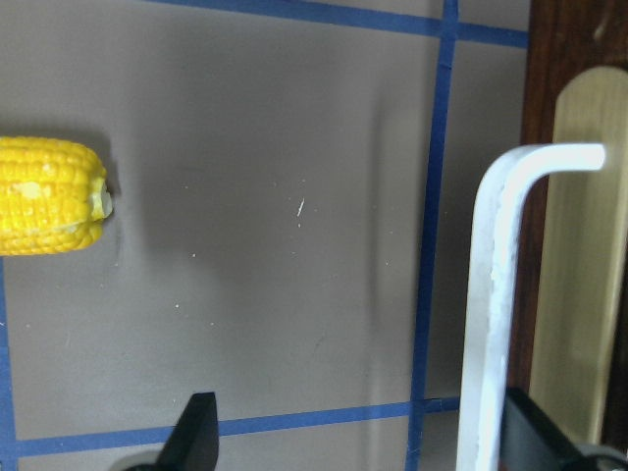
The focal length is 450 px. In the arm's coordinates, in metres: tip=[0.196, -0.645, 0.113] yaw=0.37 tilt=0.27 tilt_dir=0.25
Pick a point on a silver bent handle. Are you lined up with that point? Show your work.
Silver bent handle: pixel (506, 183)
Where the gripper would land: (288, 308)
Gap right in the image: about 0.033 m
Gap up in the image: about 0.075 m
Image right, in the arm's axes = (cos(yaw), sin(yaw)) = (cos(0.37), sin(0.37)) = (0.932, 0.362)
Image up, in the arm's axes = (-sin(yaw), cos(yaw)) = (-0.362, 0.932)
Move = gap right * image right + gap up * image up = 0.033 * (0.932, 0.362) + 0.075 * (-0.362, 0.932) = (0.004, 0.082) m
New position = tip + move = (0.196, -0.645) + (0.004, 0.082) = (0.200, -0.563) m
Distance to move = sqrt(0.004^2 + 0.082^2) = 0.082 m
Lined up (within 0.02 m)? 0.082 >= 0.02, so no
